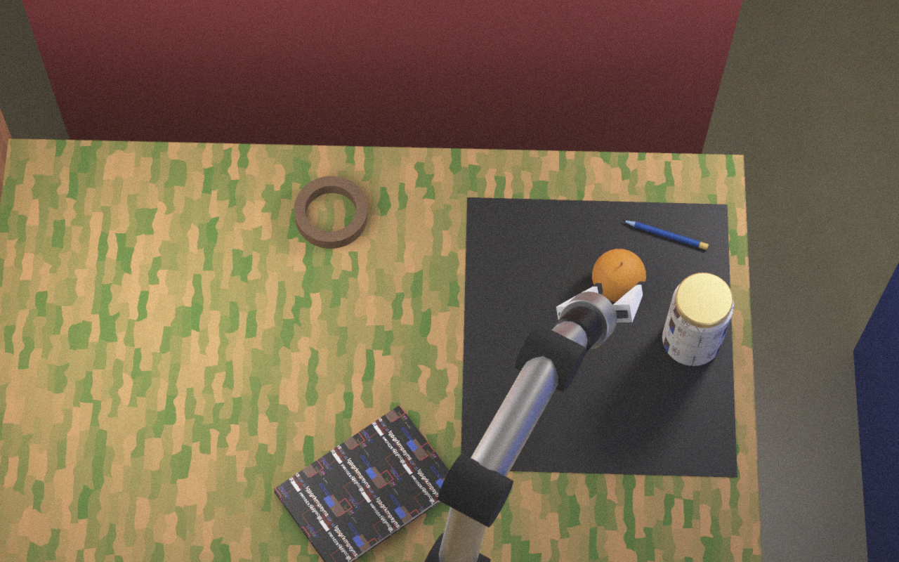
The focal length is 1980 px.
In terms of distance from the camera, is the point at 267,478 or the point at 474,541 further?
the point at 267,478

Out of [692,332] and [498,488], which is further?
[692,332]

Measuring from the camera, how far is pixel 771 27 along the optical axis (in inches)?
158.18

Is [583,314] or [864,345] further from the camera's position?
[864,345]

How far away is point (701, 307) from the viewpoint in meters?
2.73

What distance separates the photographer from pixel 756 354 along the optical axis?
3720mm

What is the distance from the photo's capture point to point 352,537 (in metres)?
2.73

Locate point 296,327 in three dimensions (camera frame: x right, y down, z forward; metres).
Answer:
(-0.223, 0.067, 2.880)

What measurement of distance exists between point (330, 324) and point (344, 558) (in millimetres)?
357

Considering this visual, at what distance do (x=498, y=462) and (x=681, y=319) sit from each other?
480 mm

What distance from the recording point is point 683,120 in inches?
136.94

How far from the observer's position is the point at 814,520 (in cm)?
358.7

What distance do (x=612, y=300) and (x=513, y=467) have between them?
287 mm

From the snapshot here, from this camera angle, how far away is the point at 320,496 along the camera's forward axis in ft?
9.05

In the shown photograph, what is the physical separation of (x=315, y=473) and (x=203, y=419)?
18.3 centimetres

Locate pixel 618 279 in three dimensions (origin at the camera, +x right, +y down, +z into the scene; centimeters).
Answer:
(24.2, -0.3, 284.1)

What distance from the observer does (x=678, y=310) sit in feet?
9.00
